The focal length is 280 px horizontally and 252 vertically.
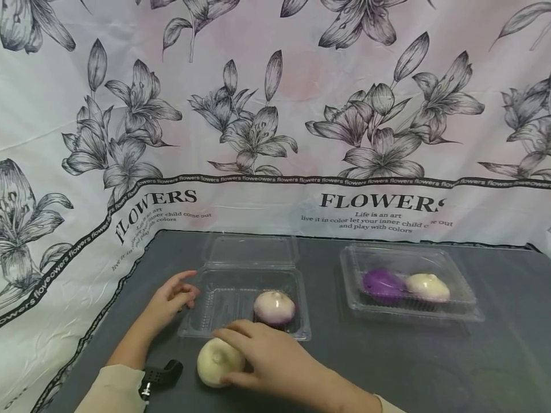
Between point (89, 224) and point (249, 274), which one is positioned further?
point (249, 274)

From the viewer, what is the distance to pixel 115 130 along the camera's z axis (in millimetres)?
533

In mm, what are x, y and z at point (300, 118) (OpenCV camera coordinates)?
(53, -212, 614)

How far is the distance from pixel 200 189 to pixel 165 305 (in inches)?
13.21

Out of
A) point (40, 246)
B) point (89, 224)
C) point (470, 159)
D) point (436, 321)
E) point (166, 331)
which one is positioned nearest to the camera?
point (40, 246)

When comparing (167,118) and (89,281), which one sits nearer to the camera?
(89,281)

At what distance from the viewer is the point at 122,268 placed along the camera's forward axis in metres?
0.590

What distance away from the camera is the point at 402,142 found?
25.01 inches

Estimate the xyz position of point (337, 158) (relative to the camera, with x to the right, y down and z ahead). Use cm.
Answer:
(14.0, -12.3, 65.7)

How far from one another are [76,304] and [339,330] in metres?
0.469

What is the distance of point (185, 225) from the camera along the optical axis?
0.768 metres

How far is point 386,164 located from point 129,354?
25.86 inches

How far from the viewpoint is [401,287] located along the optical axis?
0.598 meters

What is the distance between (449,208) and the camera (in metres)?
0.715

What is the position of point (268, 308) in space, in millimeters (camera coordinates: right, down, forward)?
(-14, 210, 521)

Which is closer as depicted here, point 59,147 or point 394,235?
point 59,147

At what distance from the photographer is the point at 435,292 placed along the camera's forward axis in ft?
1.869

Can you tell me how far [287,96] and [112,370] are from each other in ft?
2.025

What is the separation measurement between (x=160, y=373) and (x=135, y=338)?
7.4 cm

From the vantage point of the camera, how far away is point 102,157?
1.578 feet

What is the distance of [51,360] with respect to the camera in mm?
377

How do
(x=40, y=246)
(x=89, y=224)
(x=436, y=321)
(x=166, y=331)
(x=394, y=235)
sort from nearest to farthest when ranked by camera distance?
1. (x=40, y=246)
2. (x=89, y=224)
3. (x=166, y=331)
4. (x=436, y=321)
5. (x=394, y=235)

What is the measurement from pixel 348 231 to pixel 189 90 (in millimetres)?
544
